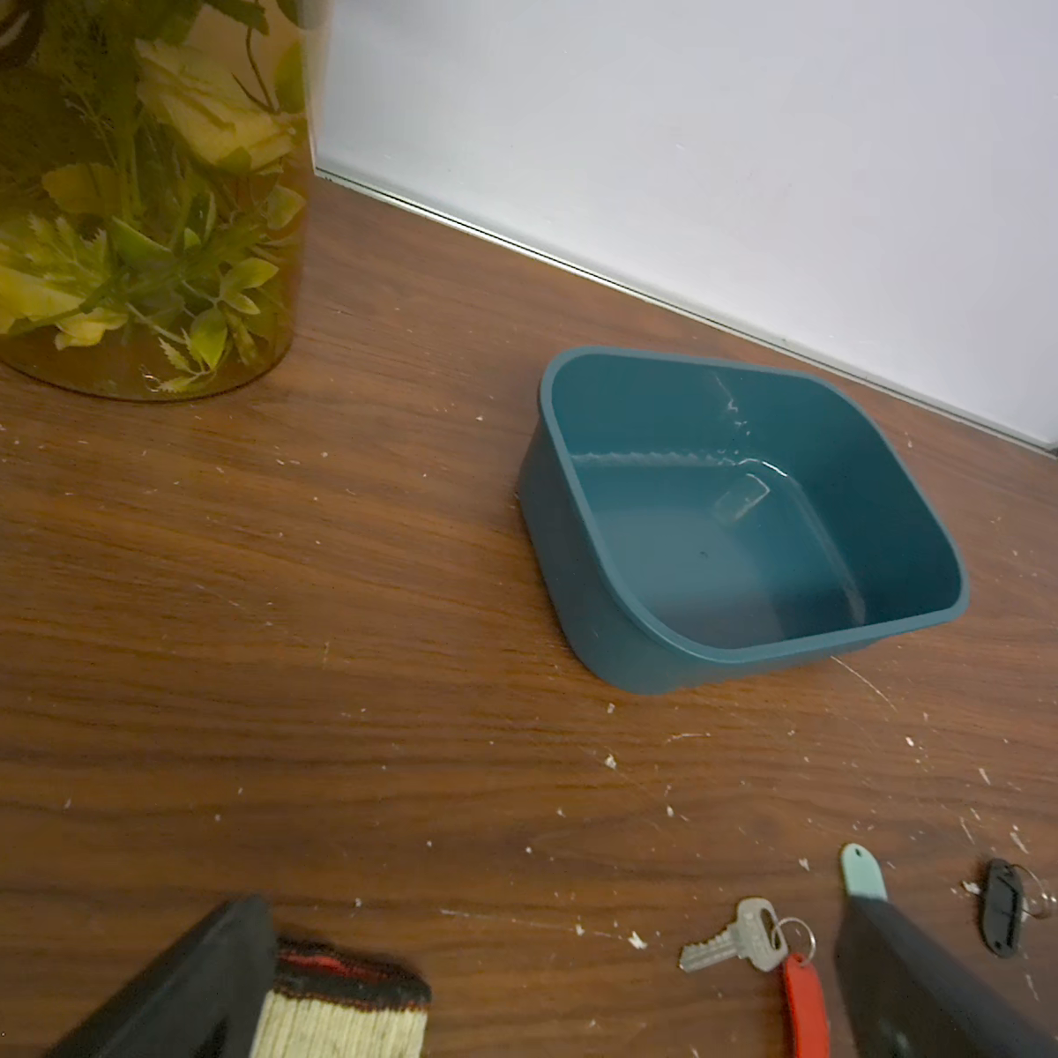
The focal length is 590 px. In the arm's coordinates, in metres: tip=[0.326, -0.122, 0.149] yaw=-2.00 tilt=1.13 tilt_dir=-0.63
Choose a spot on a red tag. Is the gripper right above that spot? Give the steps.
Red tag: at (808, 1026)
Where the gripper would land: (383, 967)
Error right in the picture ~ 0.170 m
Error up in the picture ~ -0.014 m
Picture right, in the arm's axes = (cos(yaw), sin(yaw)) = (cos(-2.00), sin(-2.00)) = (-0.416, -0.909)
Picture up, in the arm's axes = (-sin(yaw), cos(yaw)) = (0.909, -0.416)
Move = error right * picture right + error up * picture up = 0.170 * (-0.416, -0.909) + (-0.014) * (0.909, -0.416) = (-0.083, -0.149) m
Target = tip + move = (0.326, -0.122) + (-0.083, -0.149) = (0.243, -0.271) m
Length of the move = sqrt((-0.083)**2 + (-0.149)**2) = 0.171 m
Lined up (within 0.02 m)? 0.171 >= 0.02, so no
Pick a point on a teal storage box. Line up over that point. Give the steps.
Teal storage box: at (738, 534)
Where the gripper would land: (383, 967)
Error right in the picture ~ 0.189 m
Error up in the picture ~ 0.223 m
Picture right, in the arm's axes = (cos(yaw), sin(yaw)) = (cos(-2.00), sin(-2.00)) = (-0.416, -0.909)
Picture up, in the arm's axes = (-sin(yaw), cos(yaw)) = (0.909, -0.416)
Move = error right * picture right + error up * picture up = 0.189 * (-0.416, -0.909) + 0.223 * (0.909, -0.416) = (0.124, -0.265) m
Target = tip + move = (0.326, -0.122) + (0.124, -0.265) = (0.450, -0.387) m
Length of the move = sqrt(0.124**2 + (-0.265)**2) = 0.293 m
Lined up before the move (within 0.02 m)? 0.293 >= 0.02, so no
